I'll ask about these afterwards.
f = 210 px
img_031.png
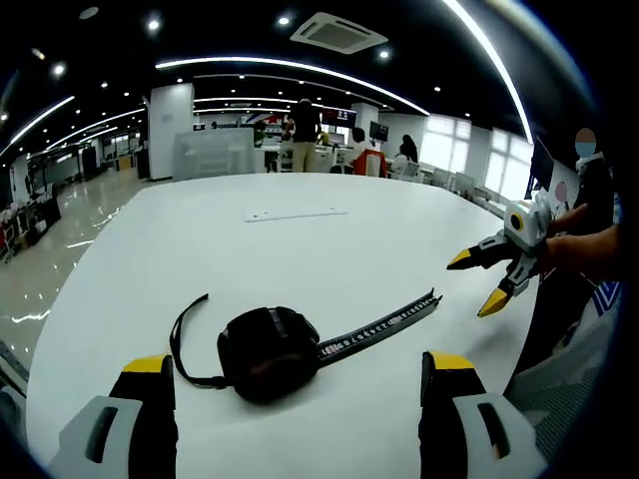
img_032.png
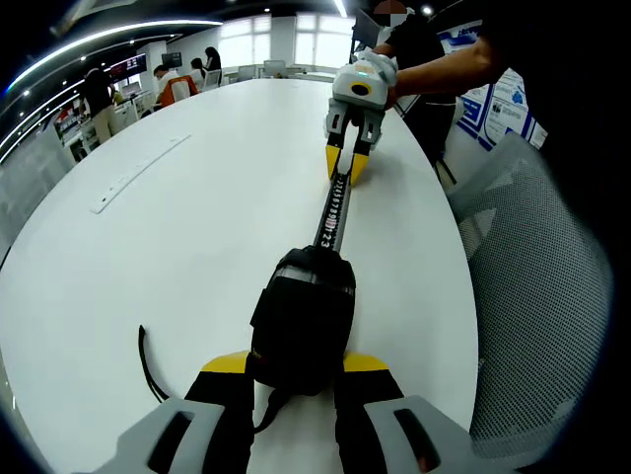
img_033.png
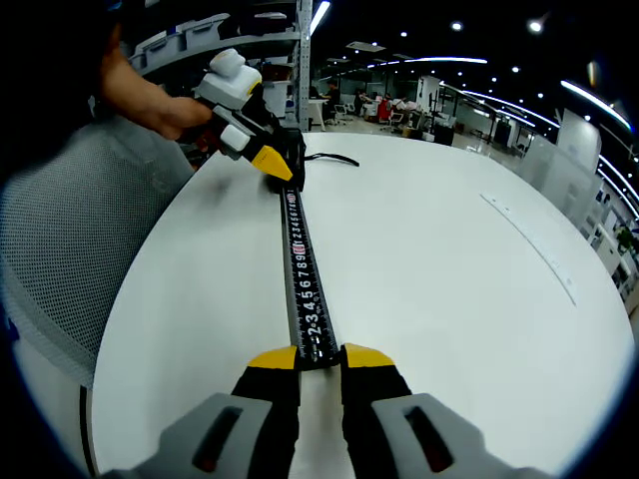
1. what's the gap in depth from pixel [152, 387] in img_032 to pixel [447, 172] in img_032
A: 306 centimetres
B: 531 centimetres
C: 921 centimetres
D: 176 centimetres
D
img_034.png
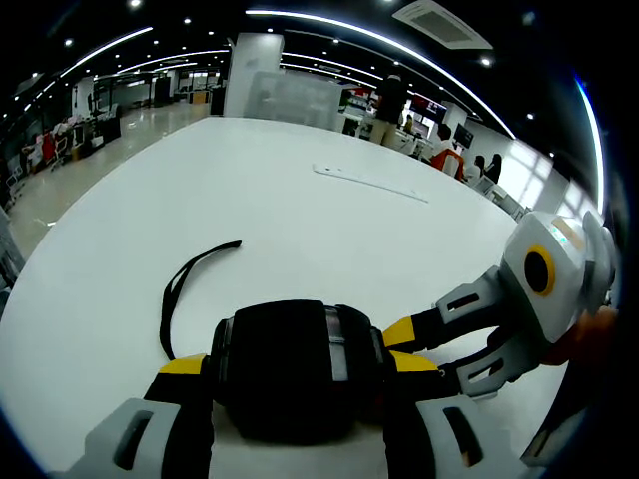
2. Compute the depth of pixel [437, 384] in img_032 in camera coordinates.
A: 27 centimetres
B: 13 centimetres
B
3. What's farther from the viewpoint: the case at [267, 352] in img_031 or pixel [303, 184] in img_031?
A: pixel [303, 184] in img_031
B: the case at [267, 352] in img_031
A
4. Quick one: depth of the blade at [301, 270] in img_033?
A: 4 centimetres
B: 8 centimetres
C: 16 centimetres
C
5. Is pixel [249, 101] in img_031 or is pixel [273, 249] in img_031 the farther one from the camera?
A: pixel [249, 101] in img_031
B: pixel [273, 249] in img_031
A
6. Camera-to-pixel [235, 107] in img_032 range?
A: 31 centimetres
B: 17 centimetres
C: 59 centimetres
C
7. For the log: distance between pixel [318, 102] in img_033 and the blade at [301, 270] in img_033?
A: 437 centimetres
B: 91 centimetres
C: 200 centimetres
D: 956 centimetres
A
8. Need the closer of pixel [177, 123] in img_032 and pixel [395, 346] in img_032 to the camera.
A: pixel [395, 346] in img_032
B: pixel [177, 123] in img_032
A
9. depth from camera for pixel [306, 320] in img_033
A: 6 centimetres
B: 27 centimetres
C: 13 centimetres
C
